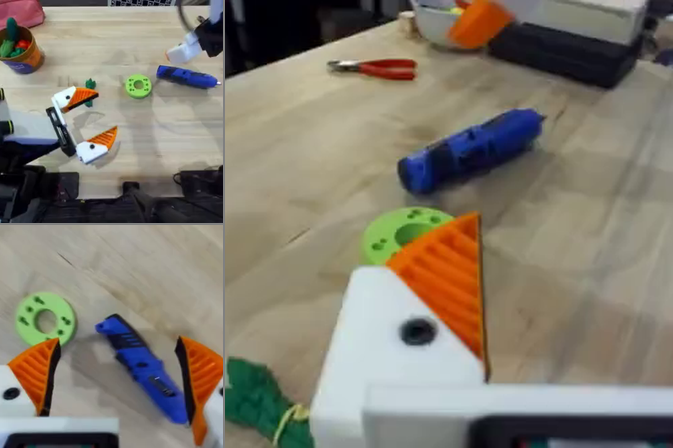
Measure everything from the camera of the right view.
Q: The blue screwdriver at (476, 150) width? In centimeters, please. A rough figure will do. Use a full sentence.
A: To fit around the blue screwdriver at (476, 150), the fingers should spread 5 centimeters.
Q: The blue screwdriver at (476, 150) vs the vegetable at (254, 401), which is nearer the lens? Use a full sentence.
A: Checking the blue screwdriver at (476, 150) against the vegetable at (254, 401), the one with less depth is the vegetable.
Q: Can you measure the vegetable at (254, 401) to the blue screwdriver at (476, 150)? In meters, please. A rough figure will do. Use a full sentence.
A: The 3D distance between the vegetable at (254, 401) and the blue screwdriver at (476, 150) comes to 0.32 meters.
